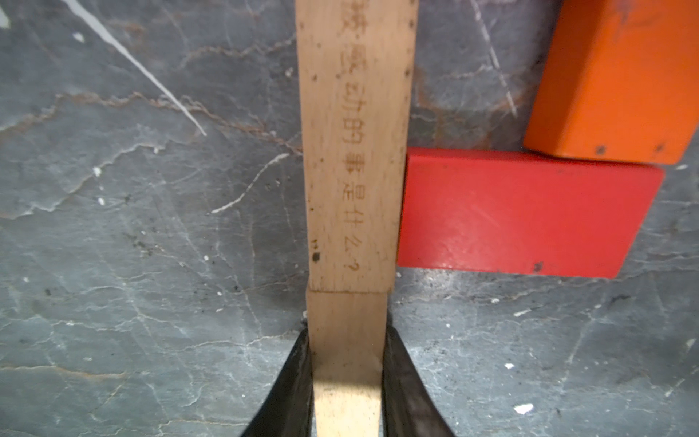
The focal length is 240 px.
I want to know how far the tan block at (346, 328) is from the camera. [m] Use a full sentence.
The distance from the camera to the tan block is 0.075 m.
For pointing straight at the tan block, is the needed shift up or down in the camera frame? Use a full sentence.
In the camera picture, the jaws need to travel toward the tan block by going up.
